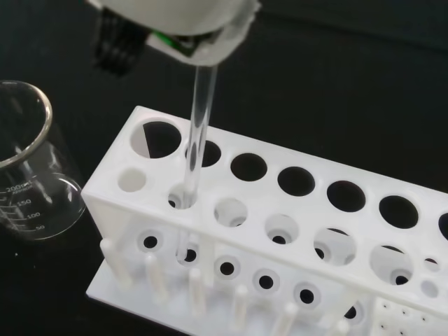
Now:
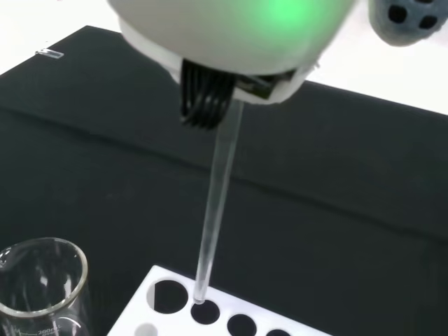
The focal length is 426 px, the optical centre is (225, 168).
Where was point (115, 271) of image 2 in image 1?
[108, 123]
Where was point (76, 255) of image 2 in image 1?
[39, 100]
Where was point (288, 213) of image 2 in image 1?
[308, 45]
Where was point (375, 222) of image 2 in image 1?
[415, 47]
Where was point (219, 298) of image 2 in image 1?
[219, 137]
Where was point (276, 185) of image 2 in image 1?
[294, 14]
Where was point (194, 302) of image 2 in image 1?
[190, 142]
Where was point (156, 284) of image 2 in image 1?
[144, 125]
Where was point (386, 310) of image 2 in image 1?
[426, 144]
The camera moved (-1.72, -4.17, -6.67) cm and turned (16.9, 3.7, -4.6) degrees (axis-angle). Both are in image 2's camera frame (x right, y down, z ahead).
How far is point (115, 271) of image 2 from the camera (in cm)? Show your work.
Match in image 1: (108, 123)
Lens distortion: small
Without the rotation = (108, 123) rotated by (-16.9, -3.7, 4.6) degrees = (75, 239)
Shift in x = 75 - 115 = -40 px
Pixels from centre = 75 - 225 = -150 px
Depth = (focal length · move right - pixels from centre · move ahead) / shift = (426 · (-1.72) - (-150) · (-6.67)) / (-40) = (-732.72 - 1000.5) / (-40) = -1733.22 / (-40) = 43.3 cm
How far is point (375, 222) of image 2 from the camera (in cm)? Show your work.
Match in image 1: (415, 47)
Lens distortion: small
Without the rotation = (415, 47) rotated by (-16.9, -3.7, 4.6) degrees = (381, 191)
Shift in y = 191 - 222 = -31 px
Pixels from centre = 191 - 168 = 23 px
Depth = (focal length · move down - pixels from centre · move ahead) / shift = (426 · (-4.17) - 23 · (-6.67)) / (-31) = (-1776.42 - (-153.41)) / (-31) = -1623.01 / (-31) = 52.4 cm
